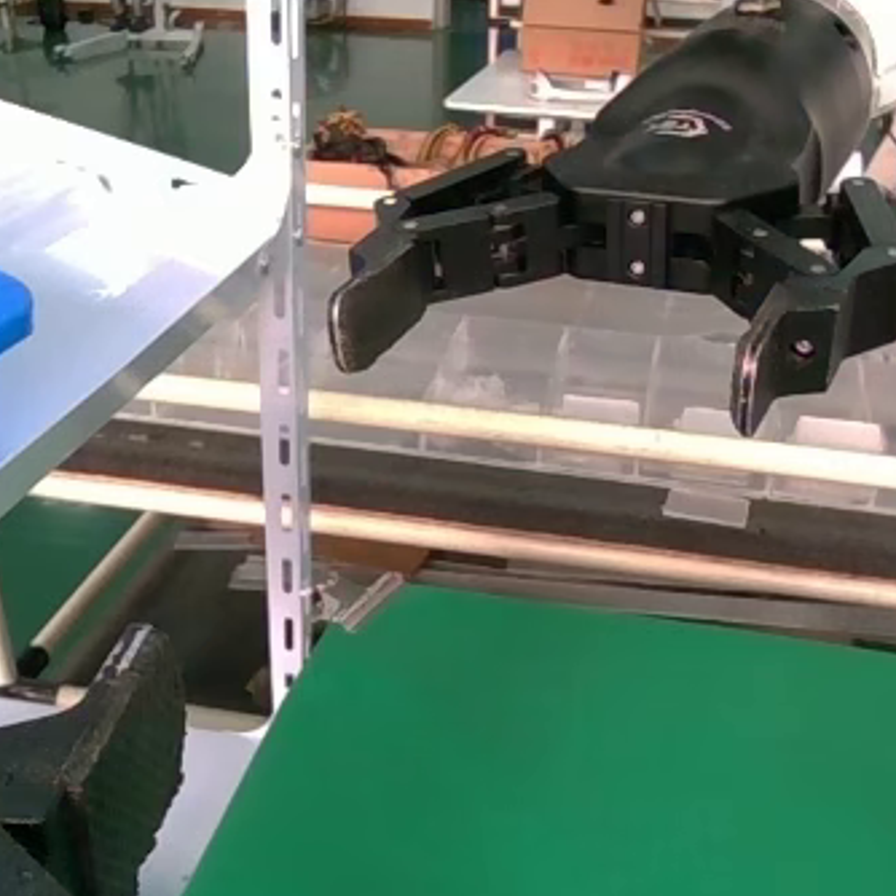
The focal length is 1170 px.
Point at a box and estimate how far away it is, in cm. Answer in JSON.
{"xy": [578, 14], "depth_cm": 268.0}
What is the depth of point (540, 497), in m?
1.013
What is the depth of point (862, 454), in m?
0.925
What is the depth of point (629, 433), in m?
0.951
